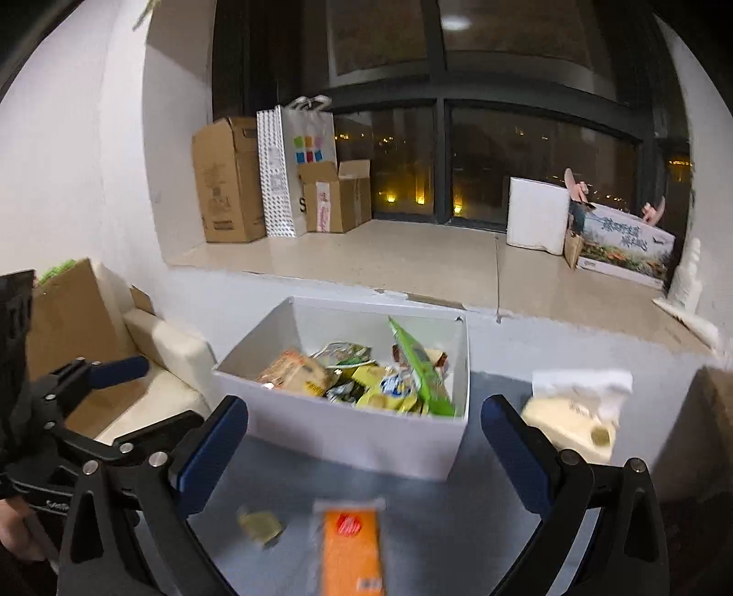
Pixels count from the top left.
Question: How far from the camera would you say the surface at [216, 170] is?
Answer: 68.3 cm

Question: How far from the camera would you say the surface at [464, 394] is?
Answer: 27.1 cm

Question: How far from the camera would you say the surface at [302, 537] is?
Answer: 23.0 cm

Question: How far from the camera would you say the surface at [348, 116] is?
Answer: 81.6 cm

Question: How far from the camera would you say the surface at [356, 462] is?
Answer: 30.4 cm

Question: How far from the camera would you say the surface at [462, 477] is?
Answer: 28.4 cm

